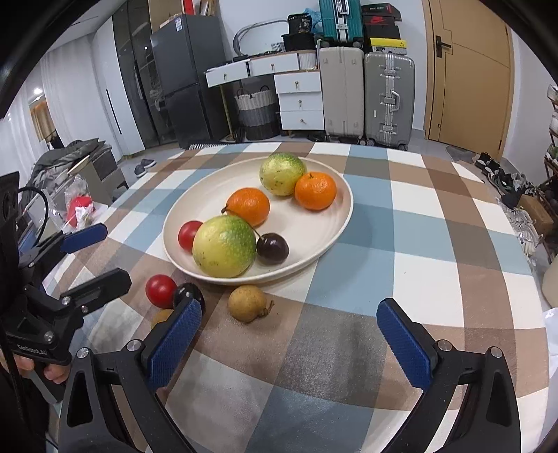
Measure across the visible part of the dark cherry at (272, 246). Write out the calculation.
Real span ≈ 2.5 cm
Edges: (272, 232), (272, 263)
Span in the image = 263 - 232 = 31 px
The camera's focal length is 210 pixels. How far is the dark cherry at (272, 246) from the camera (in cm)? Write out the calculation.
Distance = focal length × real span / span in the image = 210 × 2.5 / 31 = 16.9 cm
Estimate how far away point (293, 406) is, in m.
0.102
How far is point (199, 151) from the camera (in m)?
0.426
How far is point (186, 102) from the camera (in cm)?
153.2
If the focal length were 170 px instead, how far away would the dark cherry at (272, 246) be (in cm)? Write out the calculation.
Distance = focal length × real span / span in the image = 170 × 2.5 / 31 = 13.7 cm
